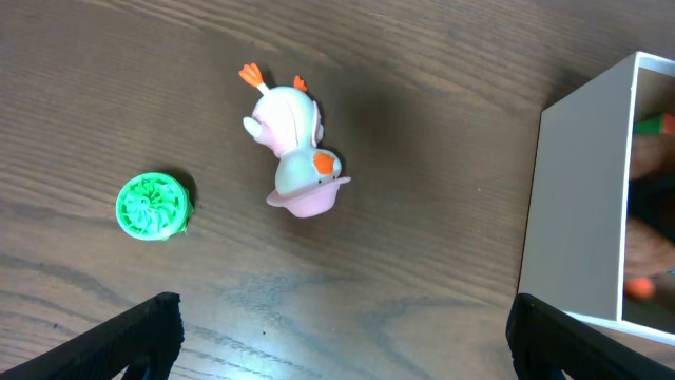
Guess how far the pink-and-white duck toy at [293, 141] is from the lens. In m, please. Leave out the unit. 0.261
What's the camera depth reading for the green ridged disc at [155, 206]? In m, please. Leave out the unit. 0.257
The point at [288, 203]: less than 0.1 m from camera? no
Between the point at [330, 292] and the pink-and-white duck toy at [293, 141], what's the distance? In m, please. Leave out the unit. 0.126
